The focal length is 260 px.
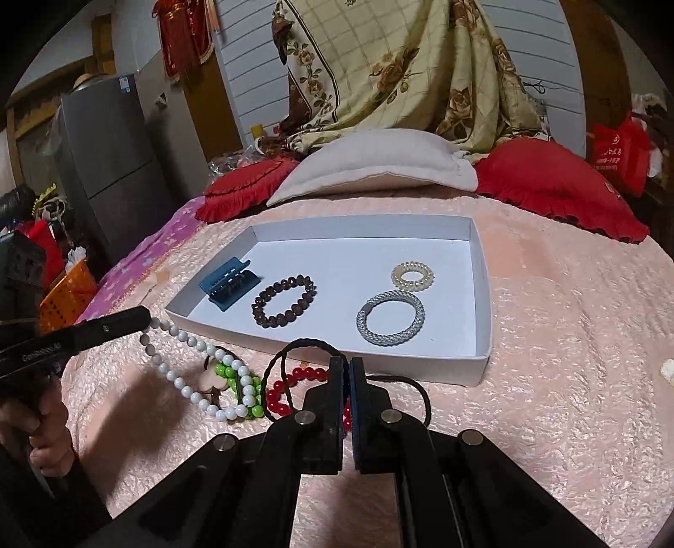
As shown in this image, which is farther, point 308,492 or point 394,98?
point 394,98

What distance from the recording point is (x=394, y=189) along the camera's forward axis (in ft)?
1.553

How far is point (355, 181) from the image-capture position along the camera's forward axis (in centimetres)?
44.4

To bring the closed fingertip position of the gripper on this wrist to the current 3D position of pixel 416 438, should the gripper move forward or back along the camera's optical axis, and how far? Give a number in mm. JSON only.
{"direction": "back", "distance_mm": 63}

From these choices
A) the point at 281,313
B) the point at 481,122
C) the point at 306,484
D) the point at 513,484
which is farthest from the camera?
the point at 481,122

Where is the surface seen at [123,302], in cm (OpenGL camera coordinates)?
(-44.6, -0.5, -40.1)

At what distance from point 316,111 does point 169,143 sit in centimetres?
121.8

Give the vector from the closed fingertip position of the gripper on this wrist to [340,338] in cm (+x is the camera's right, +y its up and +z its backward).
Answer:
(0.0, 0.4, -9.0)

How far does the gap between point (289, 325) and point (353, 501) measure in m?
0.167

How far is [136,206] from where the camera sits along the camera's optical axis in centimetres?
108.8

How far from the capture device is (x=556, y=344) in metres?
0.155

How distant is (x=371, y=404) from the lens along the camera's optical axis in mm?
89

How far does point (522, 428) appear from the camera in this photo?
4.80 inches

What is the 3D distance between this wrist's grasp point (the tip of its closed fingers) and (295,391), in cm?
7.6

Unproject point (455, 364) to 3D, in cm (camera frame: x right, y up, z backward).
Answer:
(7.2, -4.0, -14.7)

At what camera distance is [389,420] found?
76 millimetres

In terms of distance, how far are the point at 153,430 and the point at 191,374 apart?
0.237 feet

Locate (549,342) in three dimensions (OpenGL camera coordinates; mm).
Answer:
(171, -35, -158)

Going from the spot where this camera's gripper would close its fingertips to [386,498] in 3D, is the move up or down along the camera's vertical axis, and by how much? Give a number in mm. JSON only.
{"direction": "down", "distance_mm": 78}

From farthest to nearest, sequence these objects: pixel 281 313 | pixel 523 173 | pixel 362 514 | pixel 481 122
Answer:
pixel 481 122 → pixel 523 173 → pixel 281 313 → pixel 362 514

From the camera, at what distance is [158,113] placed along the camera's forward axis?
1.141 m

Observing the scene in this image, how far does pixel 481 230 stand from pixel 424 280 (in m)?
0.135

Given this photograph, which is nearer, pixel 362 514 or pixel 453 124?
pixel 362 514

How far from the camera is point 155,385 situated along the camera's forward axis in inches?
8.60

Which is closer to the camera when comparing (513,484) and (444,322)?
(513,484)

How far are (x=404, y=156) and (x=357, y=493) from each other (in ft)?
1.537

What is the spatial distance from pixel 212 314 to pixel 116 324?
15.5 cm
